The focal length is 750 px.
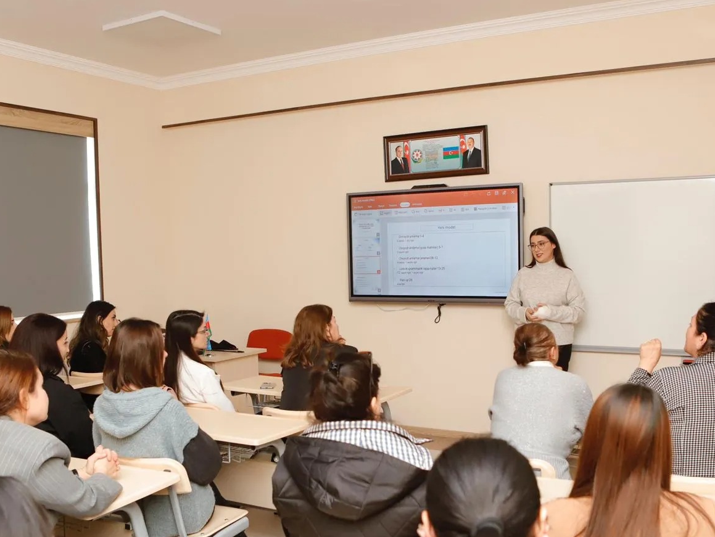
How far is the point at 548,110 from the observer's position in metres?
5.18

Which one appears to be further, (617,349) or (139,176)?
(139,176)

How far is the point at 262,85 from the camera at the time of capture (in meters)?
6.39

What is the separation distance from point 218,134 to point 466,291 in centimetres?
271

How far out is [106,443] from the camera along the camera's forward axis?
2.93 metres

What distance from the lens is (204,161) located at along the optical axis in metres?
6.79

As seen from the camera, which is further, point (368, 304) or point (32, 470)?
point (368, 304)

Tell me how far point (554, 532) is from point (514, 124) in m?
4.13

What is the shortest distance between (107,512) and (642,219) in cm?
387

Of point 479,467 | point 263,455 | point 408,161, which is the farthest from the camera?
point 408,161

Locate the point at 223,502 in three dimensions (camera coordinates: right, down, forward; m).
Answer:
(-0.65, 1.14, 3.61)

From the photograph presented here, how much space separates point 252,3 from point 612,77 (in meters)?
2.42

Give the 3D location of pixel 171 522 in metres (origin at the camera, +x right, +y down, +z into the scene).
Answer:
(-0.68, 0.93, 2.70)

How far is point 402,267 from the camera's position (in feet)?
18.9

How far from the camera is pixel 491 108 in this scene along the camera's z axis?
5389 millimetres

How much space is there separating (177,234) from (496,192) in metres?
3.18

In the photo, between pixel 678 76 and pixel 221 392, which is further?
pixel 678 76

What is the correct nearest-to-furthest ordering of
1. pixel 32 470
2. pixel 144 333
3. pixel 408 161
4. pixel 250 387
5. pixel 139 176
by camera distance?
pixel 32 470, pixel 144 333, pixel 250 387, pixel 408 161, pixel 139 176

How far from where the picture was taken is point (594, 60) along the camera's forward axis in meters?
5.01

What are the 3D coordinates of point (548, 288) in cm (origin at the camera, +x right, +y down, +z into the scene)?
(129, 13, 499)

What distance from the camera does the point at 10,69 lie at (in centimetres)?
582

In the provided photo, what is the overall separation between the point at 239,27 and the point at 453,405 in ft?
10.4

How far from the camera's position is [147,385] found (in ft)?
9.34
